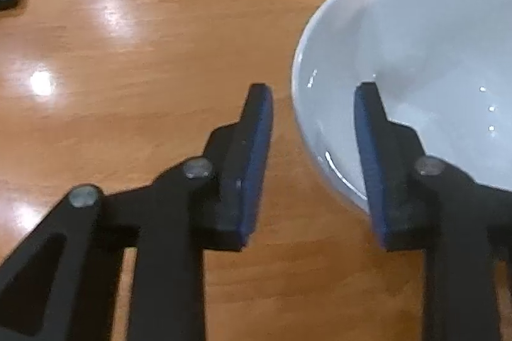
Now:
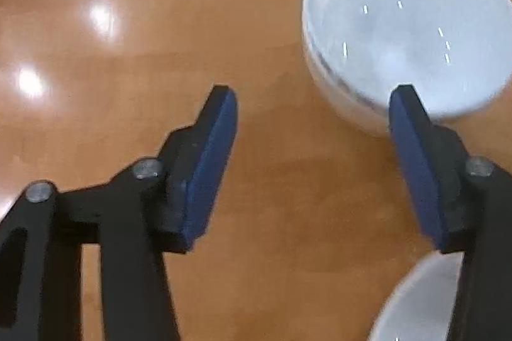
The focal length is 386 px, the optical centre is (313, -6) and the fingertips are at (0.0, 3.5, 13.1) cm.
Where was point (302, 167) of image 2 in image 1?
[301, 251]
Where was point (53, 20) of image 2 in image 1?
[17, 62]
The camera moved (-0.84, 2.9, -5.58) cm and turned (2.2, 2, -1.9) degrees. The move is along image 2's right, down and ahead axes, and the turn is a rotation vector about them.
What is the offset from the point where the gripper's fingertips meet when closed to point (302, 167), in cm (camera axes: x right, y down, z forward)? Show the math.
Same point in image 1: (301, 251)
Lens distortion: too large to triangulate
Depth ≈ 20.6 cm
Right of the camera ≈ -0.7 cm
Down from the camera ≈ 10.0 cm
Offset = (right, down, depth) - fingertips = (-0.7, 10.0, 20.6) - (0.0, 3.5, 13.1) = (-0.7, 6.5, 7.5) cm
Would closing now pinch that exact spot? no
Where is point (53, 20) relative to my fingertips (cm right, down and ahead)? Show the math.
Same point in image 1: (17, 62)
Lens distortion: too large to triangulate
Depth ≈ 24.3 cm
Right of the camera ≈ -19.7 cm
Down from the camera ≈ 2.0 cm
Offset = (right, down, depth) - fingertips = (-19.7, 2.0, 24.3) - (0.0, 3.5, 13.1) = (-19.7, -1.5, 11.2) cm
Would closing now pinch that exact spot? no
